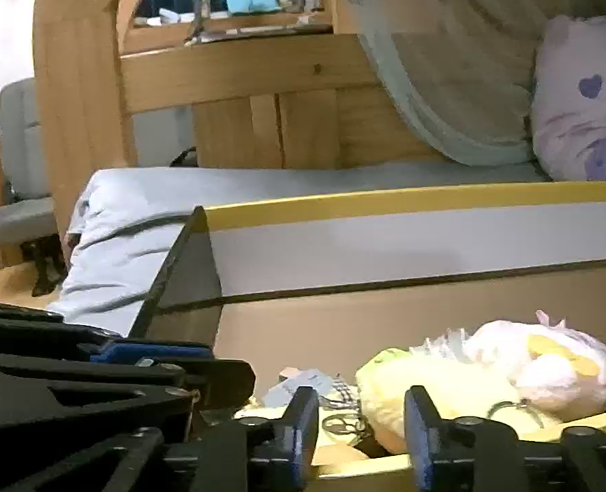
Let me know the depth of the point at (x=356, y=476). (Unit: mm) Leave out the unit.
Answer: 156
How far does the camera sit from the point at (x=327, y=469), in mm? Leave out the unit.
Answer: 159
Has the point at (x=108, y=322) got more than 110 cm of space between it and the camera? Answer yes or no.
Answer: no
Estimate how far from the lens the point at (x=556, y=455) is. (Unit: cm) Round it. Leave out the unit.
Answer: 8
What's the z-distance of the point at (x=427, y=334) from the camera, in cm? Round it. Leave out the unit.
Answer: 41
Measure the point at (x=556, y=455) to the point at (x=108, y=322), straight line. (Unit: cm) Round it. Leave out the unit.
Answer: 44
